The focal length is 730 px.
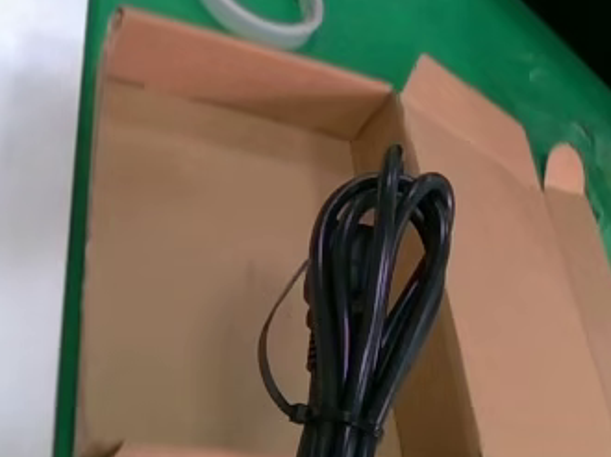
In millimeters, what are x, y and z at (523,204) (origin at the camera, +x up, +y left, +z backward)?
(17, -157, -527)

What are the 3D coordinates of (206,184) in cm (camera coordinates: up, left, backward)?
(2.5, 5.7, -41.7)

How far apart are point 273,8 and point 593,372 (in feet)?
1.111

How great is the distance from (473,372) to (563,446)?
0.290 ft

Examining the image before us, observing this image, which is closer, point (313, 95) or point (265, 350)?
point (265, 350)

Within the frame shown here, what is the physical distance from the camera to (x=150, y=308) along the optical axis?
1.180 ft

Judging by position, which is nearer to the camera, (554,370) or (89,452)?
(89,452)

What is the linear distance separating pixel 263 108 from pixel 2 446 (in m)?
0.255

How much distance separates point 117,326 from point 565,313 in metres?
0.308

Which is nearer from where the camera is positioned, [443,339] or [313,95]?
[443,339]

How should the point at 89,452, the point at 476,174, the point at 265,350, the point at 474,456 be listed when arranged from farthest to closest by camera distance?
1. the point at 476,174
2. the point at 265,350
3. the point at 474,456
4. the point at 89,452

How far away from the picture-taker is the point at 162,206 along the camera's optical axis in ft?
1.293

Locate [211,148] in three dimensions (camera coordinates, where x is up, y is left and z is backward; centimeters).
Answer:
(4.7, 5.5, -43.2)

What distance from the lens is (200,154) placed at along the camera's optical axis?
426 millimetres

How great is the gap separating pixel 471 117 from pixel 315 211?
0.489 ft

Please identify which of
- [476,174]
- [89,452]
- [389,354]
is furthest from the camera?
[476,174]

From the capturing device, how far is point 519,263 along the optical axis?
1.564 feet

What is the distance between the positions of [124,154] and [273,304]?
116 millimetres

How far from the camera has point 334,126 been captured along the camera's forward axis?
0.483 metres

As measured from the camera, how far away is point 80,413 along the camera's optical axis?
28.5 cm

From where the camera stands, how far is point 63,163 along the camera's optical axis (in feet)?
1.242

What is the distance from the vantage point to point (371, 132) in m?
0.479

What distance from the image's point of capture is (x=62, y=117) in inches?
15.48
